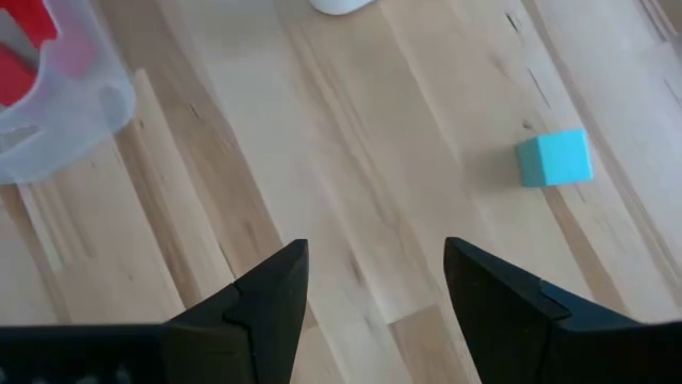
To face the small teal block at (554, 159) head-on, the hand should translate 113 millimetres right and 3 millimetres up.
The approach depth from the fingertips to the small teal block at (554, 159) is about 104 millimetres.
